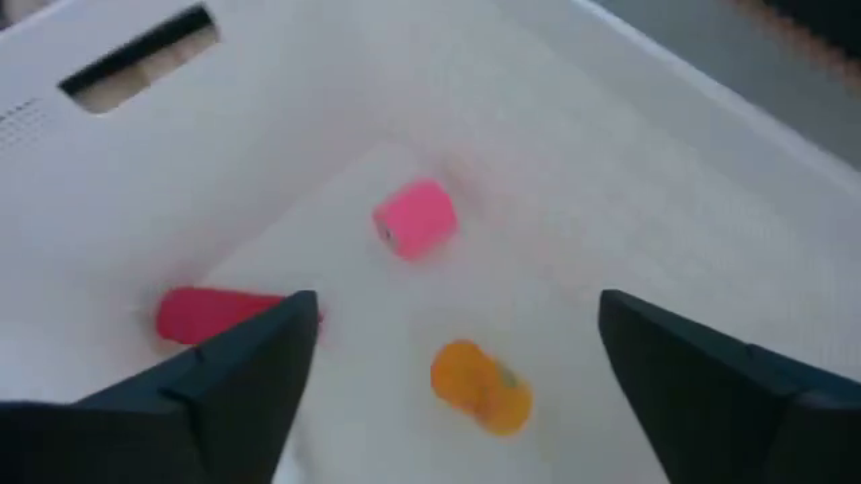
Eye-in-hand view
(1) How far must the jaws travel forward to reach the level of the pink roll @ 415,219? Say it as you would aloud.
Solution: Two hundred twenty-seven millimetres.
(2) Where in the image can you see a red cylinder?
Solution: 209,313
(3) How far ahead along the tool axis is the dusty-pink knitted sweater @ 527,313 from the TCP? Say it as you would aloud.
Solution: Dusty-pink knitted sweater not found.
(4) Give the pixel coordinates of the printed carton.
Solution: Printed carton not visible.
